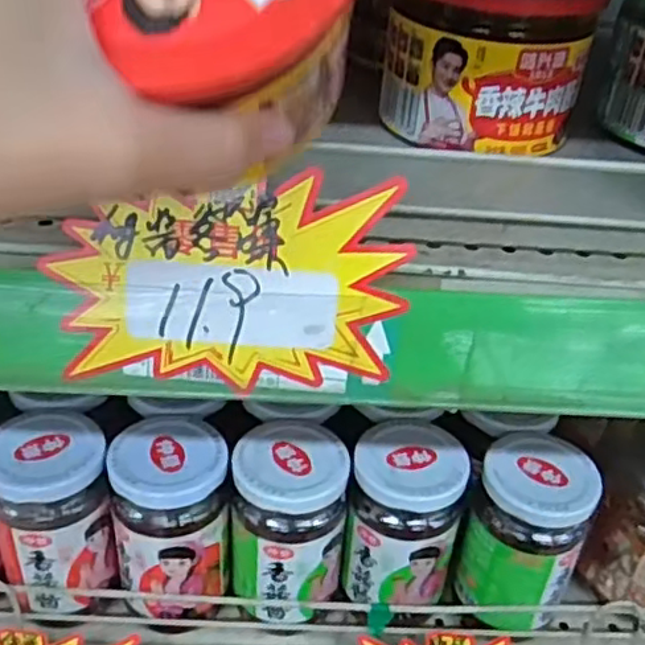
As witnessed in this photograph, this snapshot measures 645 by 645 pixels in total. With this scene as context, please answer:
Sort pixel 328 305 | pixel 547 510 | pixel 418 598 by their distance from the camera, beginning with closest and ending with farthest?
pixel 328 305
pixel 547 510
pixel 418 598

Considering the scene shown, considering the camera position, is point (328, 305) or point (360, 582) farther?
point (360, 582)

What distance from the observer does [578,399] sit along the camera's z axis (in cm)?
27.6

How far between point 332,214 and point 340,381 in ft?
0.19

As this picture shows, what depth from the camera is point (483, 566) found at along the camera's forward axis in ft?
1.35

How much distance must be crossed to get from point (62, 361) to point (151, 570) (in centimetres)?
17.4

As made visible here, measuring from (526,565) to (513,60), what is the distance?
24.7 cm

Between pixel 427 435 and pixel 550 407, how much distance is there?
14.4cm

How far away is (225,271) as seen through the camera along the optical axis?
0.26 m

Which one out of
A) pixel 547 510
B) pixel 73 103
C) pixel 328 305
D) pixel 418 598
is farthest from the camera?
pixel 418 598

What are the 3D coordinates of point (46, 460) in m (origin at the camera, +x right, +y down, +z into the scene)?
(-0.135, 0.068, 0.381)

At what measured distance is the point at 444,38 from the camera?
34.8cm

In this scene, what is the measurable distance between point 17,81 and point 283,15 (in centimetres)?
6.1

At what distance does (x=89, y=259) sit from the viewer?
26.0 cm

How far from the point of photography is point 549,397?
27.6cm

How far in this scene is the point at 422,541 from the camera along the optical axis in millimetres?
399

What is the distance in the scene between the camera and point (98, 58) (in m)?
0.17

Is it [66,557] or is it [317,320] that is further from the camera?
[66,557]

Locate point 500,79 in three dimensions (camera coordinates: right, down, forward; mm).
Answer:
(79, -108, 351)

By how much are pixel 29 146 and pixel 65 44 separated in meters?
0.02

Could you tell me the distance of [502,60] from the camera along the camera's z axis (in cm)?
34.5

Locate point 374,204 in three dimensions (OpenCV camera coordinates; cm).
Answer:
(1.7, -3.8, 25.5)
